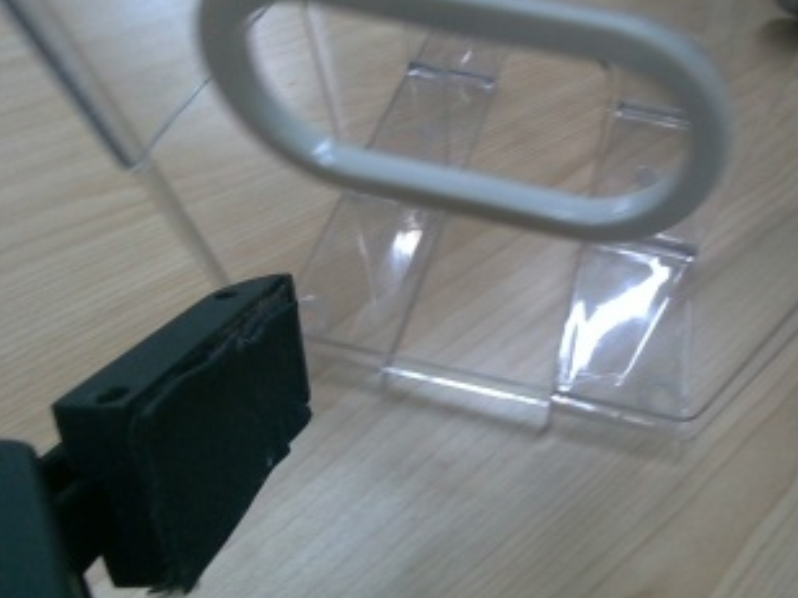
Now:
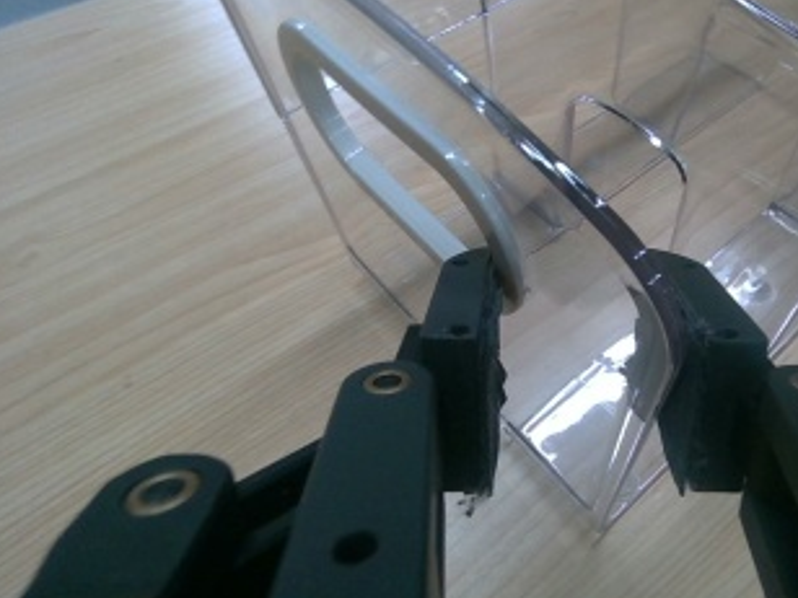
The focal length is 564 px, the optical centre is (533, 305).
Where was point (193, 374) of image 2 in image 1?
[22, 311]
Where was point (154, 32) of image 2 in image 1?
out of view
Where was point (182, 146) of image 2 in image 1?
[29, 67]
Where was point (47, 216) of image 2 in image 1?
out of view
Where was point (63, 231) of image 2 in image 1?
out of view
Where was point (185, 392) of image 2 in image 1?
[9, 331]
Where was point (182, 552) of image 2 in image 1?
on the gripper
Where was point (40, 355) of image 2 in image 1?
out of view
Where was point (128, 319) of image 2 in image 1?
out of view
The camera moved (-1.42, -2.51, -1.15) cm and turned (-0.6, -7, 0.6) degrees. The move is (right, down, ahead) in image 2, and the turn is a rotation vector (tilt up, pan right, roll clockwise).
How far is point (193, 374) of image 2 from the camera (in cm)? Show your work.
Same point in image 1: (22, 311)
Lens distortion: small
With the camera's turn undone = (22, 311) rotated by (0.6, 7, -0.6) degrees = (136, 309)
Disparity in y = 309 - 374 = -65 px
Pixels from centre = 309 - 305 = 4 px
Depth = (focal length * move down - pixels from centre * move ahead) / disparity = (564 * (-2.51) - 4 * (-1.15)) / (-65) = (-1415.64 - (-4.6)) / (-65) = -1411.04 / (-65) = 21.7 cm
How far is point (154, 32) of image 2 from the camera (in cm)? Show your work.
Same point in image 1: out of view, so can't triangulate
Depth by eye ~ 33.6 cm
